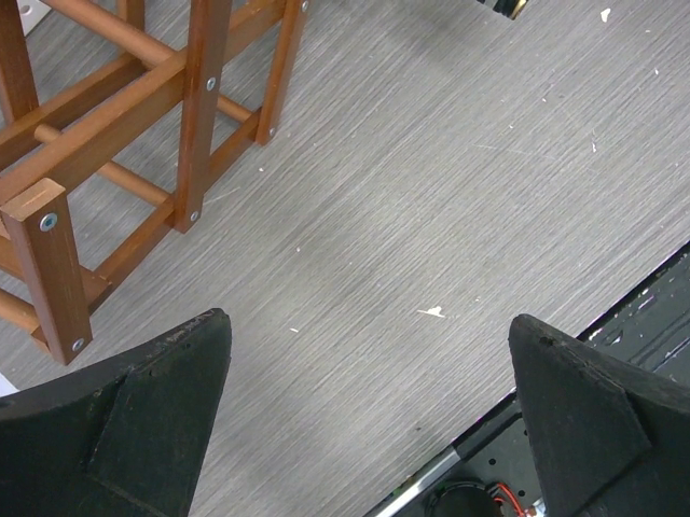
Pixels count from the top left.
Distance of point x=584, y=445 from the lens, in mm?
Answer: 90
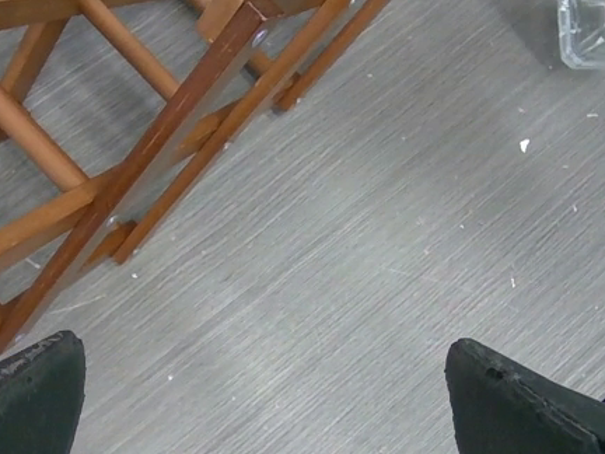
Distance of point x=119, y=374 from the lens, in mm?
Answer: 396
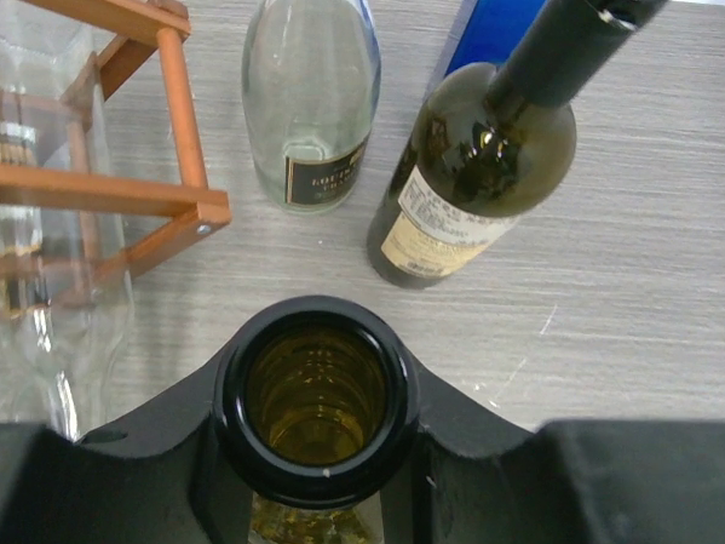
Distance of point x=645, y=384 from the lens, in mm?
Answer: 424
